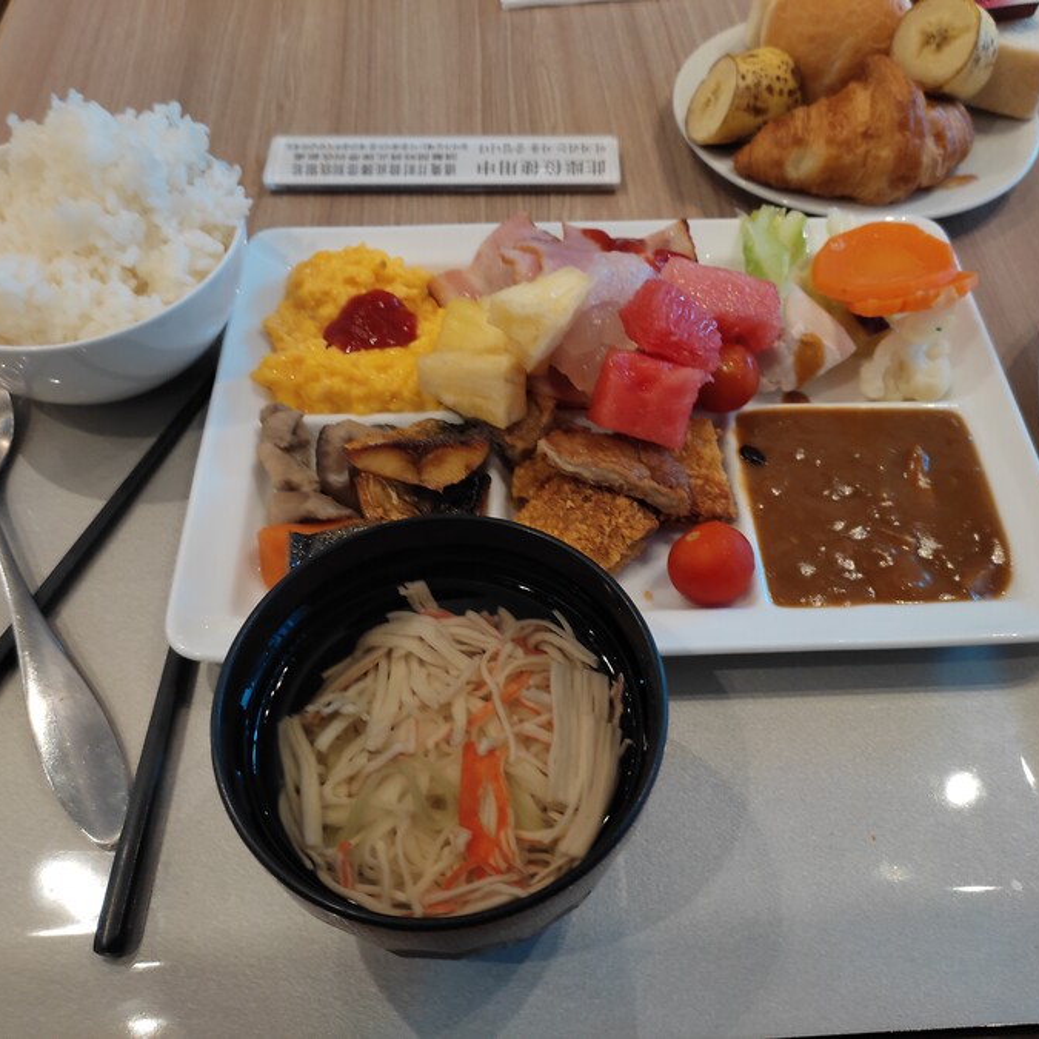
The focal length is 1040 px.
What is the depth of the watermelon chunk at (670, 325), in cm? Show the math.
Endpoints: (629, 300), (718, 366)
Actual size ≈ 3.6 cm
Size in pixels = sqrt((718 - 629)^2 + (366 - 300)^2) = 111 px
Distance = focal length * actual size / size in pixels = 1040 * 3.6 / 111 = 33.7 cm
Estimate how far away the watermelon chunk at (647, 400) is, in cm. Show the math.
Endpoints: (596, 382), (692, 412)
Actual size ≈ 3.2 cm
Size in pixels = sqrt((692 - 596)^2 + (412 - 382)^2) = 101 px
Distance = focal length * actual size / size in pixels = 1040 * 3.2 / 101 = 33.0 cm
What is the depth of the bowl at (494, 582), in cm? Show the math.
Endpoints: (211, 729), (669, 729)
Actual size ≈ 11.6 cm
Size in pixels = 669 - 211 = 458 px
Distance = focal length * actual size / size in pixels = 1040 * 11.6 / 458 = 26.3 cm
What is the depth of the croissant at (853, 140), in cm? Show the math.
Endpoints: (734, 167), (971, 122)
Actual size ≈ 9.7 cm
Size in pixels = sqrt((971 - 734)^2 + (167 - 122)^2) = 241 px
Distance = focal length * actual size / size in pixels = 1040 * 9.7 / 241 = 41.9 cm
